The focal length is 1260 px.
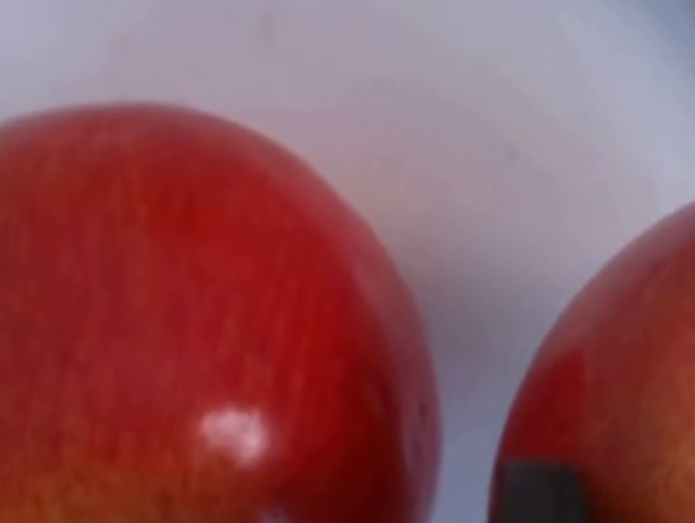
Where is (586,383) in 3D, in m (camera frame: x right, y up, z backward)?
(0.022, -0.011, -0.115)

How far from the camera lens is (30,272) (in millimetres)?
128

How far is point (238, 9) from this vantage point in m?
0.198

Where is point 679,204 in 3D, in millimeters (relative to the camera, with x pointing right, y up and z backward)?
(52, 9, -196)

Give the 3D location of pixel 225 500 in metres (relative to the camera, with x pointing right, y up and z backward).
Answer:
(-0.012, -0.023, -0.125)

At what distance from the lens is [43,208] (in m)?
0.132

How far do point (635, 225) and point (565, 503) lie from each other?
10.6cm

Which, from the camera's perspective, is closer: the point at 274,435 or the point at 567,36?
the point at 274,435

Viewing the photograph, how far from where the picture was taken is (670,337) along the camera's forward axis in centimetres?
11.0

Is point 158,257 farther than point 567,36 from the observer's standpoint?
No

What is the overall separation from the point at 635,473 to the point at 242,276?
0.153 ft

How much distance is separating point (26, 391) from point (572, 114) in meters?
0.102

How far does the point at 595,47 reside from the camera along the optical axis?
192 millimetres

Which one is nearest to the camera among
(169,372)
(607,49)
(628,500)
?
(628,500)

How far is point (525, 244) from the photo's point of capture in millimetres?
201

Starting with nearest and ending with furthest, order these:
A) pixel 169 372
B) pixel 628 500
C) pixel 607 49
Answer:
1. pixel 628 500
2. pixel 169 372
3. pixel 607 49

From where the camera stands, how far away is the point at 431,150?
0.655ft

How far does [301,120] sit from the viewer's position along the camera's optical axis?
0.201 metres

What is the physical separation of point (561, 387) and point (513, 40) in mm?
88

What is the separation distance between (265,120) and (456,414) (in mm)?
57

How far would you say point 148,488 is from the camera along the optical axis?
123 millimetres

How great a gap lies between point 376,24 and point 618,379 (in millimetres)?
98
